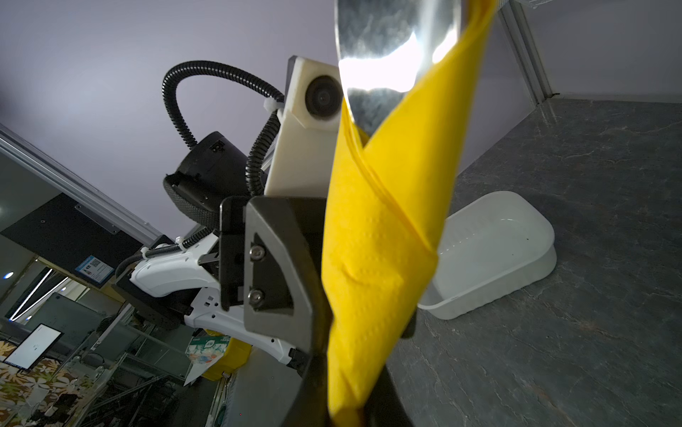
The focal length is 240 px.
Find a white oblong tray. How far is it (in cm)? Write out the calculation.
Position in the image: (496, 249)
Opposite edges: (459, 210), (499, 297)
Size in pixels = sqrt((499 - 459)^2 + (297 - 210)^2) = 96 px
Actual size ≈ 16.5 cm
Depth = focal length * actual size / size in pixels = 240 * 16.5 / 96 = 41.2 cm
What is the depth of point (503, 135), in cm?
68.3
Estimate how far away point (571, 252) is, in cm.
36.8
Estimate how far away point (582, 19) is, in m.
0.468
